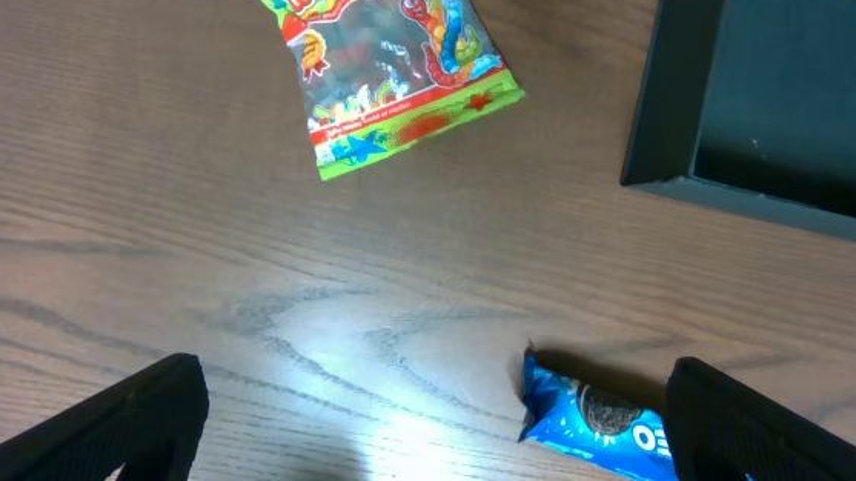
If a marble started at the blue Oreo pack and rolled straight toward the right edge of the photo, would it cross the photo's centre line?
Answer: no
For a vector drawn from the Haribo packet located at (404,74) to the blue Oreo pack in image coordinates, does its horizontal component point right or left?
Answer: right
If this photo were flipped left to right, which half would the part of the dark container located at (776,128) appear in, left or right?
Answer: left
